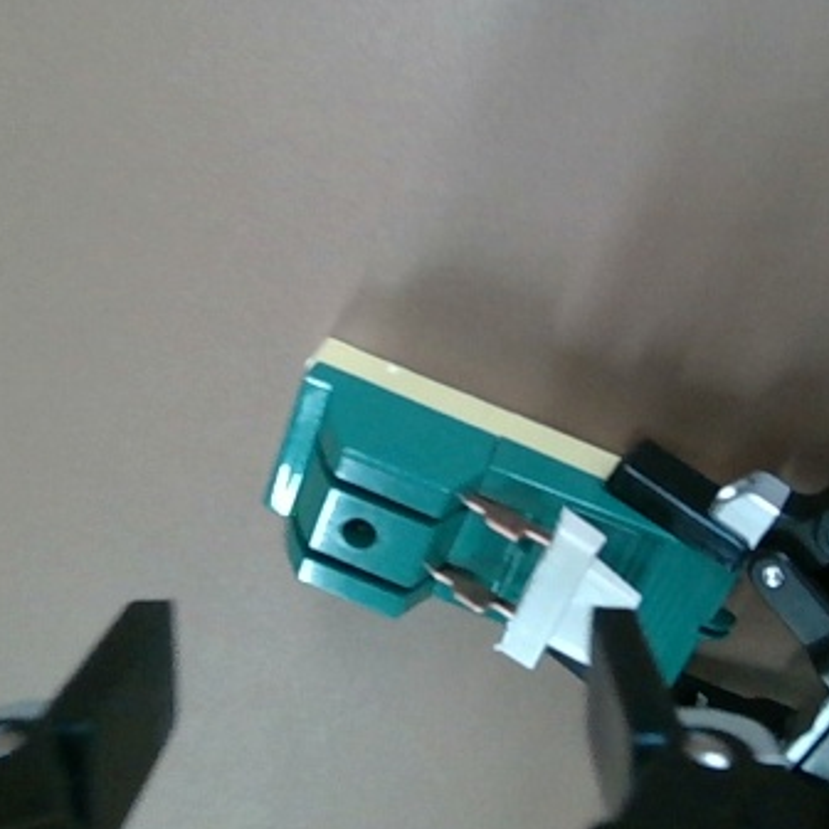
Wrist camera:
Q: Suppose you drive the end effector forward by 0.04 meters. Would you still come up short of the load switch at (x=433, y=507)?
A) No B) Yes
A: B
